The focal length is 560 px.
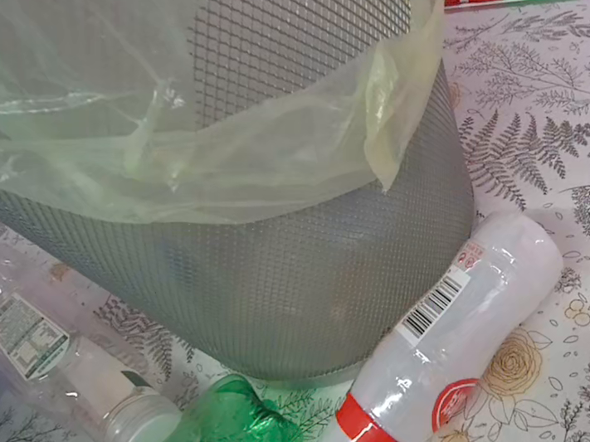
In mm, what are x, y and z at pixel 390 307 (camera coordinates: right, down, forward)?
(54, 45, 313)

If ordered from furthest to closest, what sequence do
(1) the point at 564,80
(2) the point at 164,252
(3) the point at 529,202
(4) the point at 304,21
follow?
(1) the point at 564,80 > (3) the point at 529,202 > (2) the point at 164,252 > (4) the point at 304,21

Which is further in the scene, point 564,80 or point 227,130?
point 564,80

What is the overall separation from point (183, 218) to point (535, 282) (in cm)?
18.0

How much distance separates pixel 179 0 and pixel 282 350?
19.8 centimetres

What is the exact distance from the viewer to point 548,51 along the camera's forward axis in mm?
446

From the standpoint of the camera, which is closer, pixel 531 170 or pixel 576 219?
pixel 576 219

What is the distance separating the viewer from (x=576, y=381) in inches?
10.99

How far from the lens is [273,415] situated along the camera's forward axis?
318 millimetres

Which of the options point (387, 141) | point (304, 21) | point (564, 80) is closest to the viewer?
point (304, 21)

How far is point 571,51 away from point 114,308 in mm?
411

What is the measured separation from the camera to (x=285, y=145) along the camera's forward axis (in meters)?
0.206

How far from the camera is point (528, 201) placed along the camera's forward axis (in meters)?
0.369

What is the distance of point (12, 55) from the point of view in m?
0.171

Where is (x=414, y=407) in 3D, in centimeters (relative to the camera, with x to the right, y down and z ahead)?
(6.0, 8.9, 27.7)

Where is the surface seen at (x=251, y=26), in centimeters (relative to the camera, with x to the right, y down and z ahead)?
(-0.9, -5.1, 17.6)

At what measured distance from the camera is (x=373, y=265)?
0.932 ft

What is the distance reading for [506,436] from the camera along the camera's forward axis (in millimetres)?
282

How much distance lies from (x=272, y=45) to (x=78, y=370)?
26.8 centimetres

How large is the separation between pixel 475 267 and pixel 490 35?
0.283 metres

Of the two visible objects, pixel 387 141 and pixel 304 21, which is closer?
pixel 304 21

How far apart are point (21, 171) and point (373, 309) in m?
0.174

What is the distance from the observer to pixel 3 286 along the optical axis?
1.498 feet
